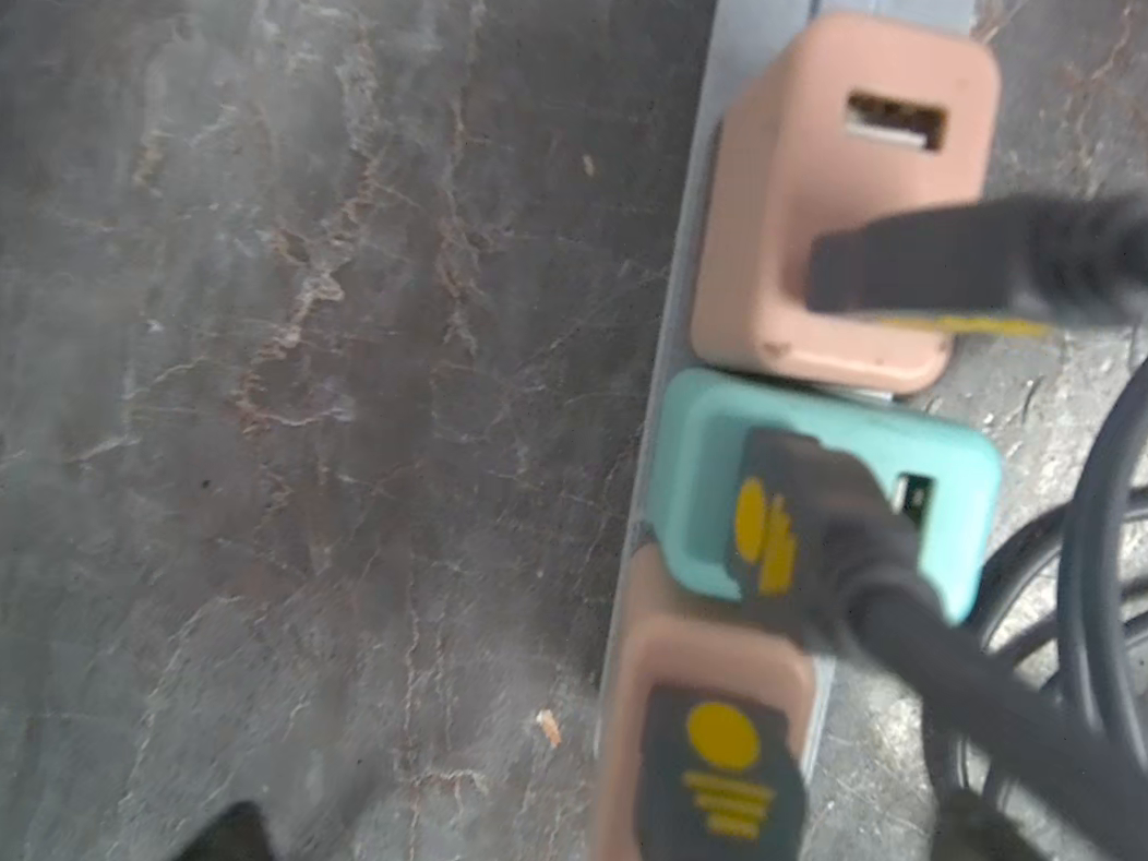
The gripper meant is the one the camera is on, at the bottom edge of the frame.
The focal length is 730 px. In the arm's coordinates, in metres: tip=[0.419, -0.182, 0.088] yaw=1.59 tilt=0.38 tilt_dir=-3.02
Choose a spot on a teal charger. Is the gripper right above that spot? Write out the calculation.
Teal charger: pixel (930, 461)
Going straight down, the gripper lands at: (610, 633)
Error right in the picture ~ 0.042 m
Error up in the picture ~ 0.047 m
Picture right, in the arm's axes = (cos(yaw), sin(yaw)) = (cos(1.59), sin(1.59)) = (-0.019, 1.000)
Picture up, in the arm's axes = (-sin(yaw), cos(yaw)) = (-1.000, -0.019)
Move = error right * picture right + error up * picture up = 0.042 * (-0.019, 1.000) + 0.047 * (-1.000, -0.019) = (-0.048, 0.041) m
New position = tip + move = (0.419, -0.182) + (-0.048, 0.041) = (0.371, -0.141) m
Length of the move = sqrt((-0.048)**2 + 0.041**2) = 0.063 m
Lined up (within 0.02 m)? 0.063 >= 0.02, so no
